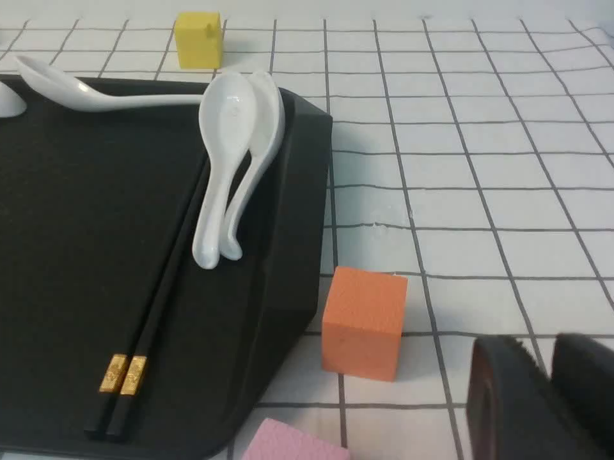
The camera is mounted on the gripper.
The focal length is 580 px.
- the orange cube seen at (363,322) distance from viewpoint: 10 inches.
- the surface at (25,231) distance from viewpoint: 13 inches.
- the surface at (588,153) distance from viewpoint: 17 inches.
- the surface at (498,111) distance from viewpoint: 18 inches.
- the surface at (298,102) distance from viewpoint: 17 inches.
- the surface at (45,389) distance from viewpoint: 10 inches.
